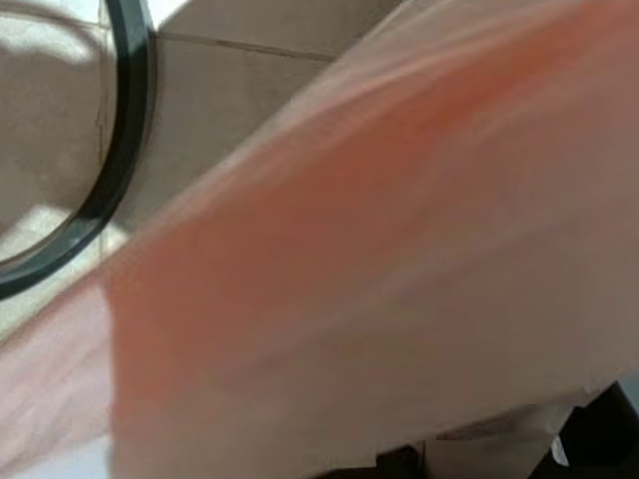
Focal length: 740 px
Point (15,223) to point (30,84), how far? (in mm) Just about 70mm.
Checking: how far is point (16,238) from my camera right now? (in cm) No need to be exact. Somewhere near 37cm.
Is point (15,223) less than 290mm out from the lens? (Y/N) N.
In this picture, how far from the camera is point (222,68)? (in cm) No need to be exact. It's about 34cm away.
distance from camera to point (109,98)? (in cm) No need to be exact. About 35cm.
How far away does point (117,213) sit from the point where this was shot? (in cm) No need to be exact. Maybe 37cm.
